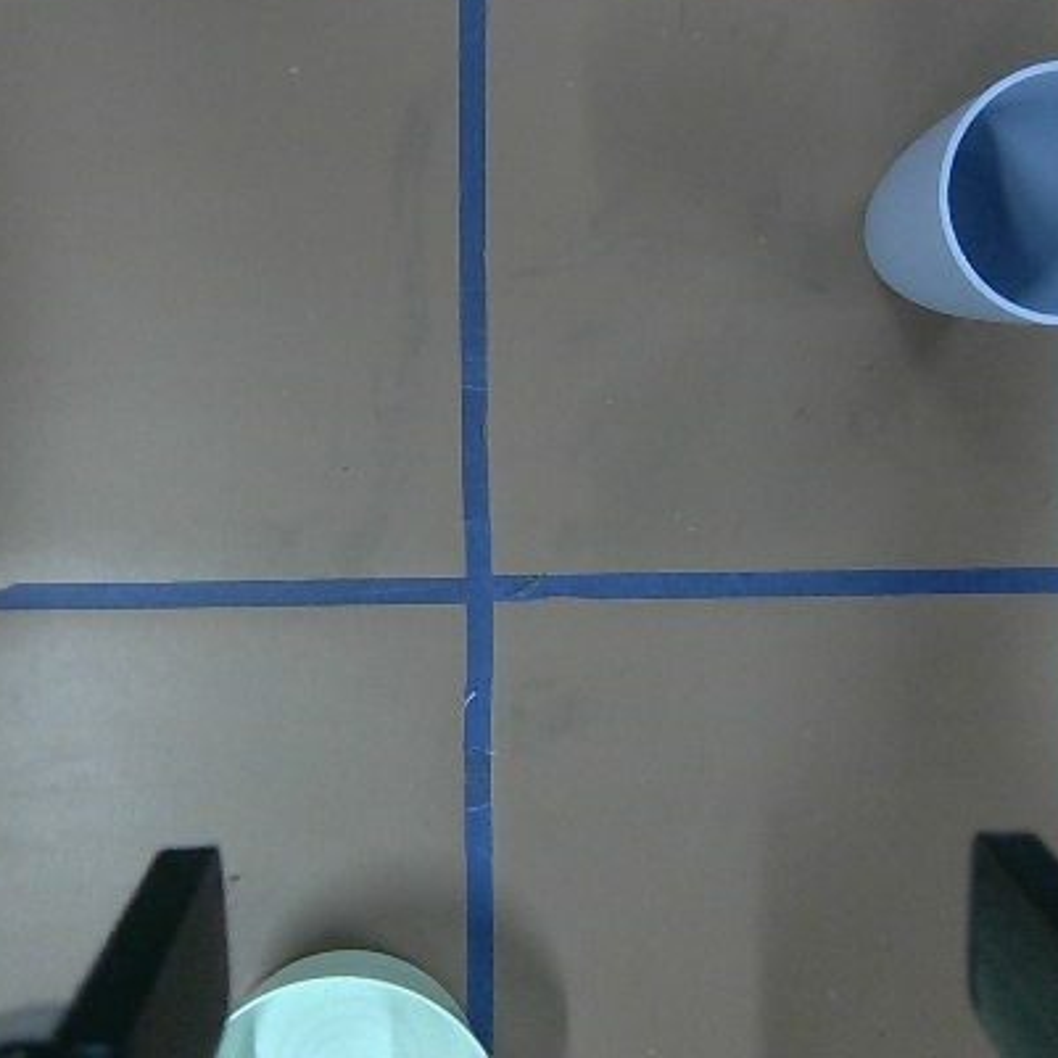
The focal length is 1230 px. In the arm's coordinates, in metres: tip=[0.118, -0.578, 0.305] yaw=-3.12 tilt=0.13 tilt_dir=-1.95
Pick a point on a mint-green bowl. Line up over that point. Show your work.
Mint-green bowl: pixel (341, 1011)
Going straight down, the gripper lands at: (499, 597)
Error right in the image: about -0.063 m
Error up in the image: about -0.155 m
Image right, in the arm's axes = (cos(yaw), sin(yaw)) = (cos(-3.12), sin(-3.12)) = (-1.000, -0.022)
Image up, in the arm's axes = (-sin(yaw), cos(yaw)) = (0.022, -1.000)
Move = error right * image right + error up * image up = -0.063 * (-1.000, -0.022) + (-0.155) * (0.022, -1.000) = (0.060, 0.156) m
New position = tip + move = (0.118, -0.578) + (0.060, 0.156) = (0.178, -0.422) m
Length of the move = sqrt(0.060^2 + 0.156^2) = 0.167 m
Lined up before moving (within 0.02 m)? 0.167 >= 0.02, so no
